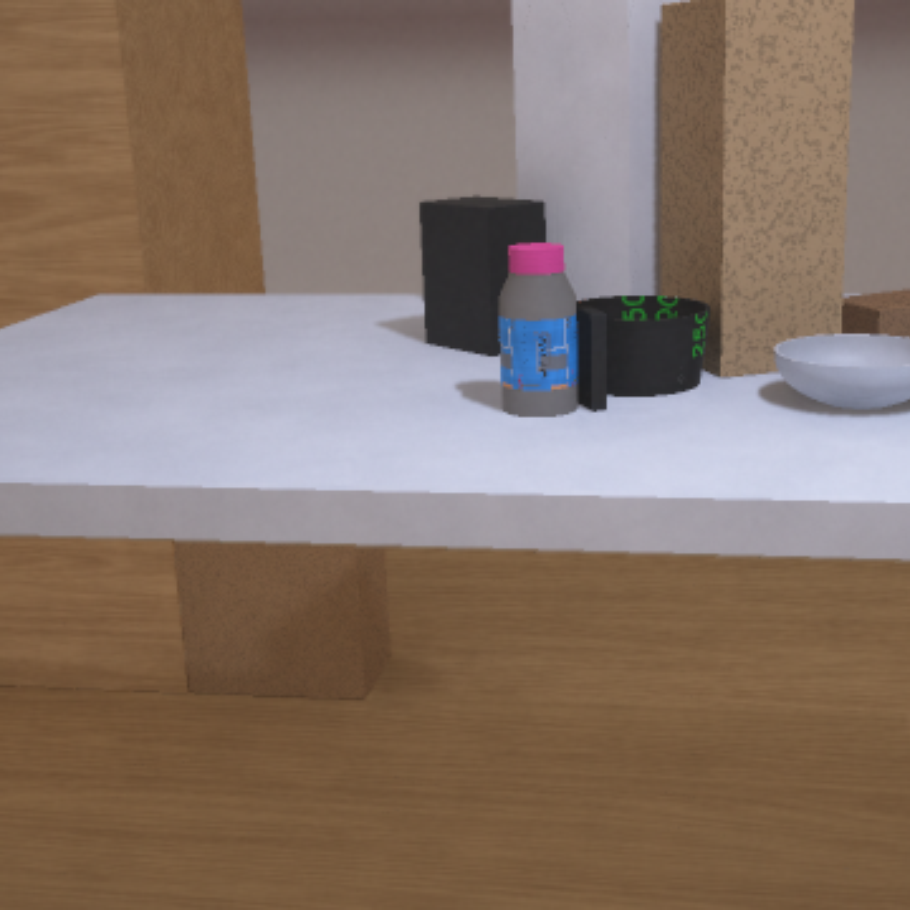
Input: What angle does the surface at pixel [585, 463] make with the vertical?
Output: 90 deg
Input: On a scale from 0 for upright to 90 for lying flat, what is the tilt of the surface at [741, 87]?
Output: 0 deg
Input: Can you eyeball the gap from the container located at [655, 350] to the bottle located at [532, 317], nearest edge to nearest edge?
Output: 1.8 centimetres
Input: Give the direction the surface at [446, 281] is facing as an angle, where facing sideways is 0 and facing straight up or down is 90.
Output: 0 deg
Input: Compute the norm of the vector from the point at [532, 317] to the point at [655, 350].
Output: 8.4 centimetres
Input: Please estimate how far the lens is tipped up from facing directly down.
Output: 74 deg
